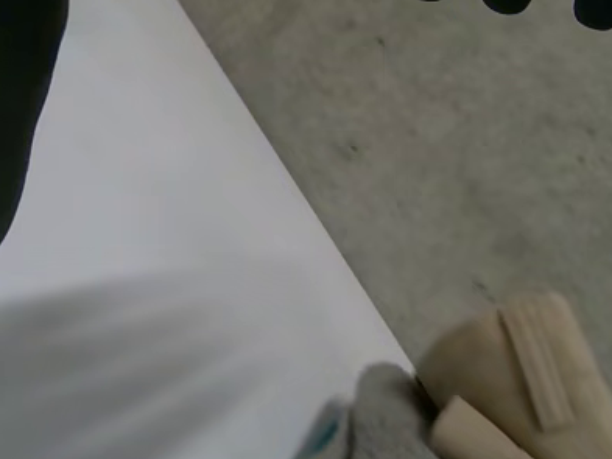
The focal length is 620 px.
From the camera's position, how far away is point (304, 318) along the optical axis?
49.1 centimetres

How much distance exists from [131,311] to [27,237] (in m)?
0.063

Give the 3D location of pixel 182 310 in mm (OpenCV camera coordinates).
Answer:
(-70, 46, 352)

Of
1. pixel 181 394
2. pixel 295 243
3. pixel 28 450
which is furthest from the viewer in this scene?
pixel 295 243

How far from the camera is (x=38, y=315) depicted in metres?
0.261

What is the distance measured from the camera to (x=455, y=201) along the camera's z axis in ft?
2.118

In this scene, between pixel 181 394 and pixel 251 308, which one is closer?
pixel 181 394

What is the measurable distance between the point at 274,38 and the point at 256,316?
399 millimetres

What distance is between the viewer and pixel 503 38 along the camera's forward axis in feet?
2.035

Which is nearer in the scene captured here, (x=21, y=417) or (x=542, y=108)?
(x=21, y=417)

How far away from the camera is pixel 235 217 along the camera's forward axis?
1.626 feet

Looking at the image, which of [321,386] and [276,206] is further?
[276,206]

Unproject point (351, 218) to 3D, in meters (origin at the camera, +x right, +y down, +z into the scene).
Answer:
(0.051, -0.012, 0.685)

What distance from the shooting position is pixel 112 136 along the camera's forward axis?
1.322 feet

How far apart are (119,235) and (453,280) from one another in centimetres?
40.6

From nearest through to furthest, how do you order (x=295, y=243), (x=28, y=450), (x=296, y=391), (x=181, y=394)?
(x=28, y=450)
(x=181, y=394)
(x=296, y=391)
(x=295, y=243)

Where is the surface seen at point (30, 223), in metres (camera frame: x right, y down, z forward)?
(-0.129, -0.003, 0.289)

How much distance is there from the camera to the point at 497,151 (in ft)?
2.062

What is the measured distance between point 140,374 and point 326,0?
20.39 inches

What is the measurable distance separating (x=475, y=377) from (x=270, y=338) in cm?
18.5

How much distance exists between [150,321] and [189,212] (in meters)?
0.123

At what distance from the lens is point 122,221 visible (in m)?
0.353

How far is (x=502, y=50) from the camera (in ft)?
2.039
